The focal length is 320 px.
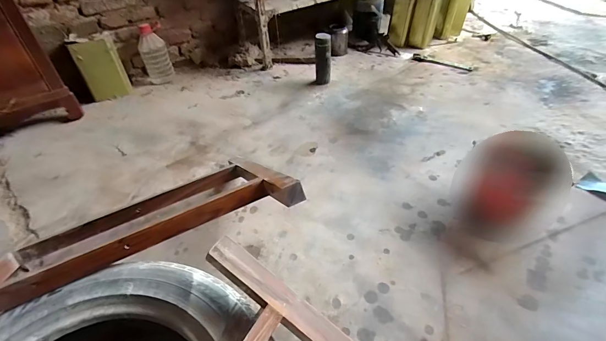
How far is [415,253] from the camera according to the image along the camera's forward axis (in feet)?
2.672

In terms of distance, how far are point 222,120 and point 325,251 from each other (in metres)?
0.685

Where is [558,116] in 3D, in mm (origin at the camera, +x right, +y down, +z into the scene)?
(961, -203, 1216)

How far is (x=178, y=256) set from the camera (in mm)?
850

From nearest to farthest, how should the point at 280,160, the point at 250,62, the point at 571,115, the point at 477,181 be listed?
the point at 477,181
the point at 280,160
the point at 571,115
the point at 250,62

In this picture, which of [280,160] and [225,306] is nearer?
[225,306]

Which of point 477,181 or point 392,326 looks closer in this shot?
point 392,326

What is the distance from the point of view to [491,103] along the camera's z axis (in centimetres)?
127.8

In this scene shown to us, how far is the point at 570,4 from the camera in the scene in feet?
6.235

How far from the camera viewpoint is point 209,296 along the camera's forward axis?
54.6 centimetres

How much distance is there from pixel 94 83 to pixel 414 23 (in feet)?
4.914

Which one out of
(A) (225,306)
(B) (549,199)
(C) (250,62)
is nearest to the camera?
(A) (225,306)

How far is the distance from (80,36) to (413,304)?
1.565 meters

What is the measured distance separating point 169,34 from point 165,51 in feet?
0.391

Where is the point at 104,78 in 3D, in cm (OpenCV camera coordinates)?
(-85.6, -39.4, 139.6)

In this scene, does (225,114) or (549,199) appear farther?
(225,114)

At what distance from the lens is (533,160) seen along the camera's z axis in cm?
75.5

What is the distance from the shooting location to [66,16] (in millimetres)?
1273

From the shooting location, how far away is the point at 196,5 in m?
1.506

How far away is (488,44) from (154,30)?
5.389 feet

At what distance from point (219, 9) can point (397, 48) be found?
901 mm

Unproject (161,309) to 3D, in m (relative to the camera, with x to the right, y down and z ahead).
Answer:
(-0.239, 0.235, 0.549)

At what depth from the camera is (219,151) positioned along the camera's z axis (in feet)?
3.754
